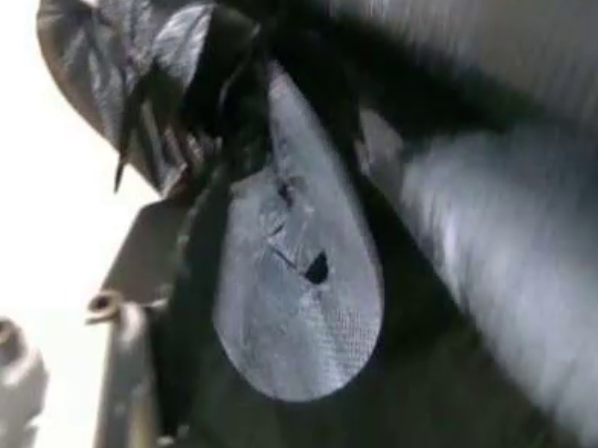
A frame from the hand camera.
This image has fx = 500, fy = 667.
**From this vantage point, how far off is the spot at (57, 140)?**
Close to 215 mm.

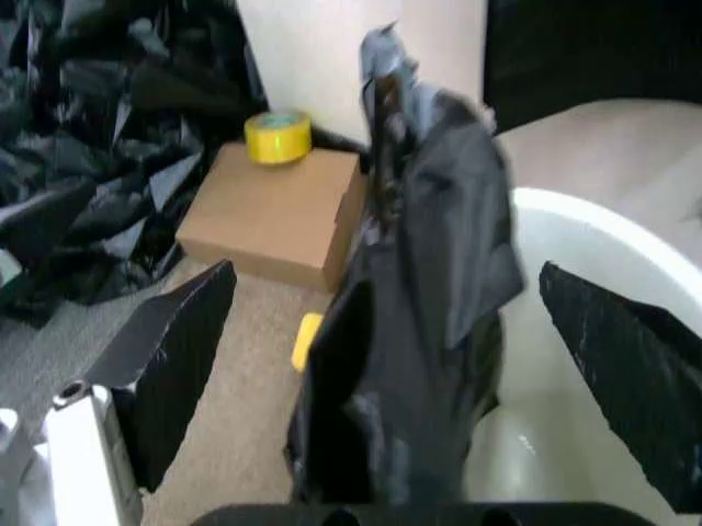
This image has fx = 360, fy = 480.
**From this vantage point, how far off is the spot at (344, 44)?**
Close to 534 mm.

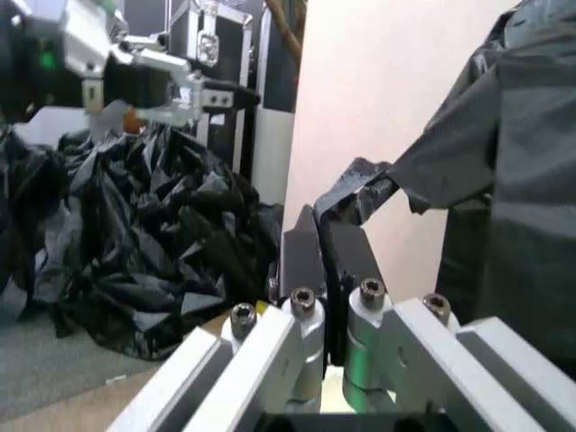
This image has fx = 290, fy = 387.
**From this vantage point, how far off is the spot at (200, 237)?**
Close to 772 mm.

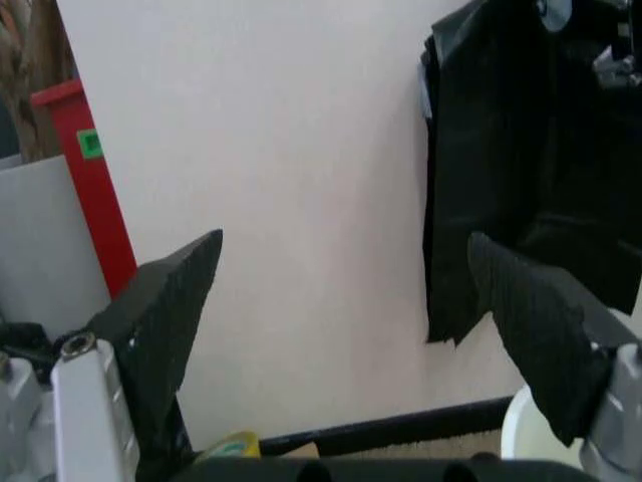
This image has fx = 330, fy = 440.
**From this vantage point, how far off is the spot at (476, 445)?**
Close to 606 mm.

